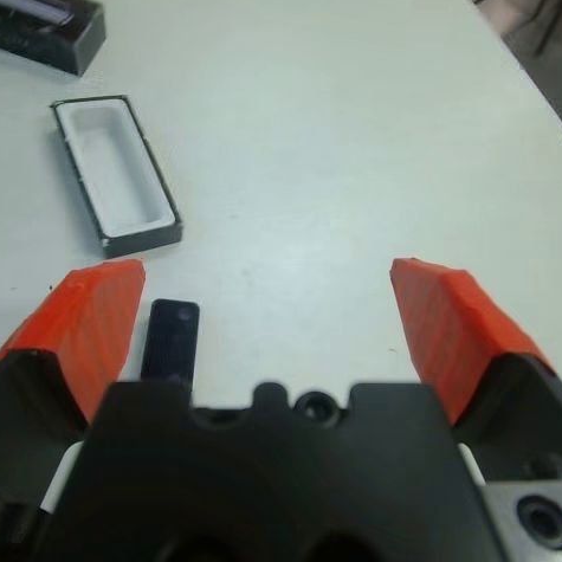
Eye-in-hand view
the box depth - 236 millimeters
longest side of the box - 108 millimeters
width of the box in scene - 48 millimeters
